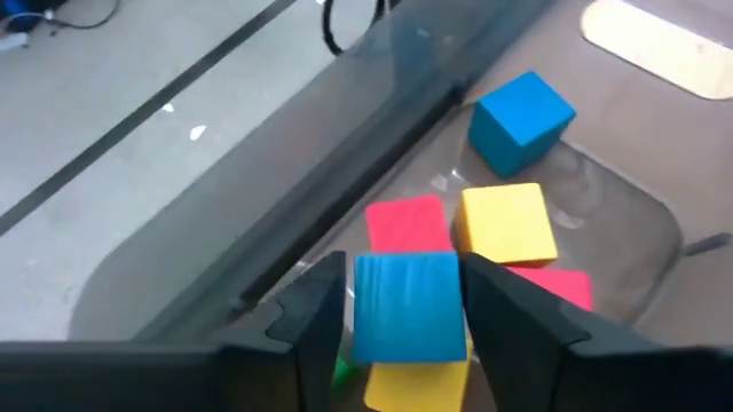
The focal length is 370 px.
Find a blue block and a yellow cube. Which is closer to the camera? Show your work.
Blue block: at (408, 307), depth ~ 10.1 cm
Yellow cube: at (502, 221), depth ~ 13.7 cm
Depths: 10.1 < 13.7
Closer to the camera: blue block
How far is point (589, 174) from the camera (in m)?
0.177
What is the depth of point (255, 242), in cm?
15.5
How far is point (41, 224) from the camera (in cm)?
118.8
